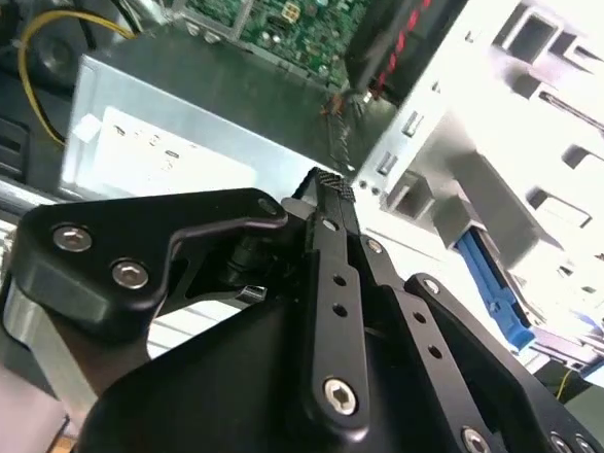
<question>Does the camera see point (545,324) from a shorter distance than point (325,208)?
(A) Yes (B) No</question>
<answer>(B)</answer>
<question>Does the camera see point (286,242) from a shorter distance than point (44,413)?
(A) No (B) Yes</question>
<answer>(B)</answer>
<question>Does the camera see point (449,196) from a shorter distance than point (57,157)?
(A) No (B) Yes</question>
<answer>(A)</answer>
<question>How far away from the viewer does point (544,253) sit?
(A) 46 centimeters (B) 25 centimeters</question>
<answer>(B)</answer>
<question>How far is point (325,208) located from point (286,242), in cm? Roughly is fine.</question>
<answer>3 centimeters</answer>
<question>How far would I have to move to get from point (449,196) to point (544,253) in a straight line?
(A) 15 centimeters (B) 8 centimeters</question>
<answer>(A)</answer>
